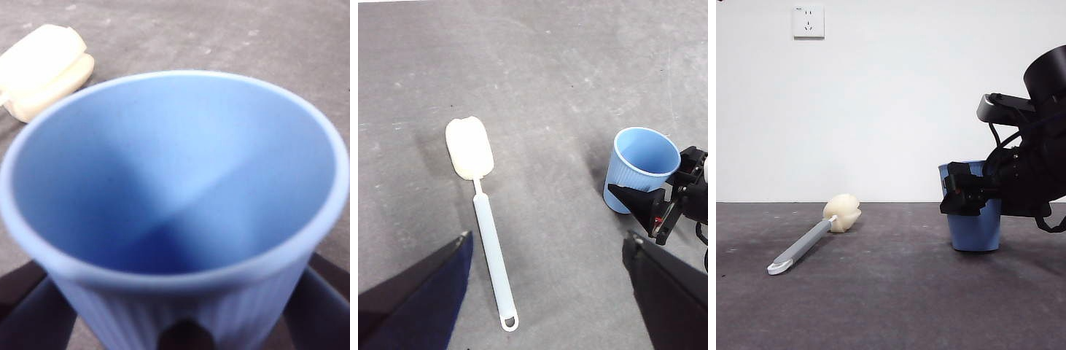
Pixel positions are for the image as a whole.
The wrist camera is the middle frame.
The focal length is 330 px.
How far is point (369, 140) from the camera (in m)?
0.468
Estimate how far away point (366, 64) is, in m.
0.547
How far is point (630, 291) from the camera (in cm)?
42.6
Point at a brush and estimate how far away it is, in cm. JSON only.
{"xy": [485, 225], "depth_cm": 40.7}
